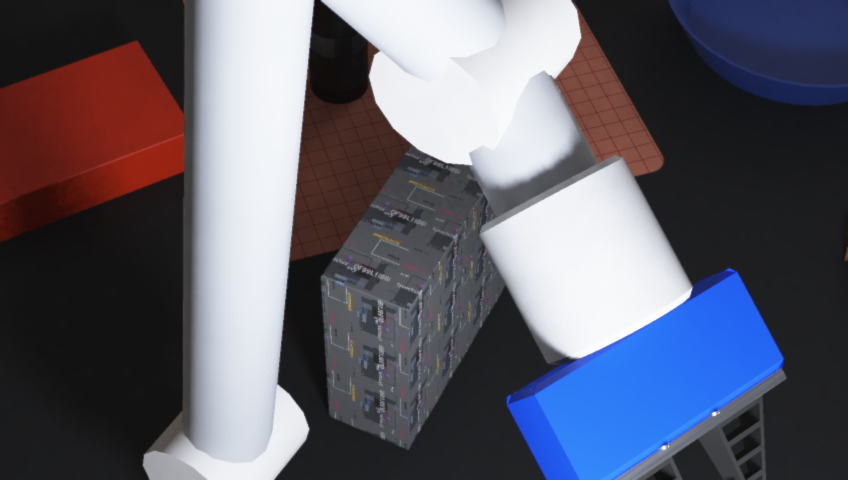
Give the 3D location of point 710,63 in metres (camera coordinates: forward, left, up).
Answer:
(1.393, -0.241, 0.148)

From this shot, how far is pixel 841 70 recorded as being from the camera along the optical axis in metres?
1.40

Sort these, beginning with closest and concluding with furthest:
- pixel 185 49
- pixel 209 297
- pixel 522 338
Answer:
1. pixel 185 49
2. pixel 209 297
3. pixel 522 338

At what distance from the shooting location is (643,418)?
28.93 inches

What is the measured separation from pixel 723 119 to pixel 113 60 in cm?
50.3

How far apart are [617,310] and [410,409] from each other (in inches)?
16.70

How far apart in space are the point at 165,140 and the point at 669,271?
64.5 centimetres

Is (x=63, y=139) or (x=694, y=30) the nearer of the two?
(x=63, y=139)

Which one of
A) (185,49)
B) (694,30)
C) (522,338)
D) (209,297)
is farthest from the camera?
(694,30)

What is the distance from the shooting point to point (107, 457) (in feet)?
3.79

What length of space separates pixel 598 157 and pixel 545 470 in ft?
2.10

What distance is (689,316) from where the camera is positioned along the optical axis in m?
0.76

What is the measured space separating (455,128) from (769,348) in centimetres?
18.3

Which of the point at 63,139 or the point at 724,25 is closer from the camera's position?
the point at 63,139

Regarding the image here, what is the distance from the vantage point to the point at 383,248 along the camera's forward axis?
1.07 meters

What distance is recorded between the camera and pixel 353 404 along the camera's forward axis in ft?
3.77

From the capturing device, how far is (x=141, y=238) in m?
1.28

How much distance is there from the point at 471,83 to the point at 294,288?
0.56 m

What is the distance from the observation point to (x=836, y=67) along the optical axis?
1.40m

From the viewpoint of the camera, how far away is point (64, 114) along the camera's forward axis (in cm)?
130.8

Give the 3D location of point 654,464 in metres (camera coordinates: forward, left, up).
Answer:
(0.734, -0.102, -0.099)

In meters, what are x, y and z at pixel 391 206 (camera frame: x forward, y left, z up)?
(1.091, 0.021, 0.022)

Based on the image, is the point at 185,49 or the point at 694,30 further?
the point at 694,30
